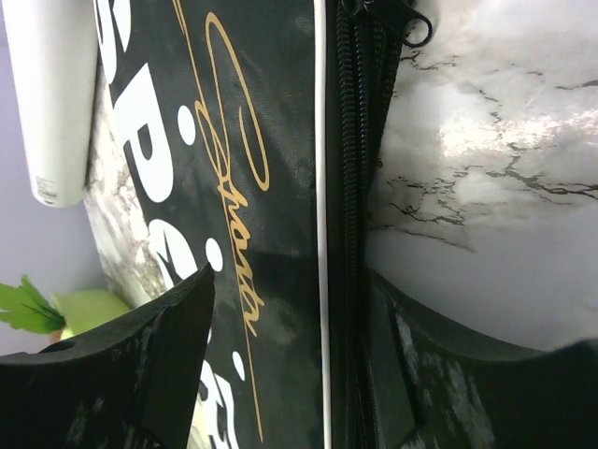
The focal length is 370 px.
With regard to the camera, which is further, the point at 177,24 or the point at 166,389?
the point at 177,24

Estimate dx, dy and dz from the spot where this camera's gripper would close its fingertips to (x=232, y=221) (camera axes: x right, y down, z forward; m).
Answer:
(-0.023, -0.022, 0.007)

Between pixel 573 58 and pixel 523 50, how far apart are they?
0.011m

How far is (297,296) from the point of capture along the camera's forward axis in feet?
0.422

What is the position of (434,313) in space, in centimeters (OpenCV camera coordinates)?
(3.4, 2.3, 9.4)

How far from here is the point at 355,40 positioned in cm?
9.4

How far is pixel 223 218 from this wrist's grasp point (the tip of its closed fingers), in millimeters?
39

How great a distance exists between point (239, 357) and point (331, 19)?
0.514 ft

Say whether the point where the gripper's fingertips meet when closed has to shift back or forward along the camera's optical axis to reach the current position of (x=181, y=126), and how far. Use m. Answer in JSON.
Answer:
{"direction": "forward", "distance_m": 0.031}

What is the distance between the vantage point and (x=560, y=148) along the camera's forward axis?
0.089m

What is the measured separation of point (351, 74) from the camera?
3.81 inches

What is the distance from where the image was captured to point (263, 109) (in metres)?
0.118

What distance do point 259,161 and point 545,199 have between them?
0.283 ft

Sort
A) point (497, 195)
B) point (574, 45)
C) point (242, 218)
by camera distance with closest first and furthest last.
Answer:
point (574, 45)
point (497, 195)
point (242, 218)

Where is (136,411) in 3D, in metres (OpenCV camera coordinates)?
(-0.036, 0.040, 0.079)

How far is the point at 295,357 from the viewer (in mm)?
139

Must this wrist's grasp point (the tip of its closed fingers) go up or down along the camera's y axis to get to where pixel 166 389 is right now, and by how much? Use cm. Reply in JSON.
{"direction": "down", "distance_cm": 2.3}

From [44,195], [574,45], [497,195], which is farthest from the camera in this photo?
[44,195]

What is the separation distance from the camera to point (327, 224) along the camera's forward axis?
0.359 feet

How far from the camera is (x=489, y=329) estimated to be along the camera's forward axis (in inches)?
4.53

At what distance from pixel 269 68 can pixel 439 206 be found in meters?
0.069

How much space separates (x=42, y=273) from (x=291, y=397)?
60.0 cm

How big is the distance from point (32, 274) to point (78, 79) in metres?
0.380

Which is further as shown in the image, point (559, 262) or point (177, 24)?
point (177, 24)

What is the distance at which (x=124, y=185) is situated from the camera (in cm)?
38.7

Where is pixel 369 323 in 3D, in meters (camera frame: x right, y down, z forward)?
(0.024, 0.034, 0.129)

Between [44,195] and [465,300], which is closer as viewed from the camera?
[465,300]
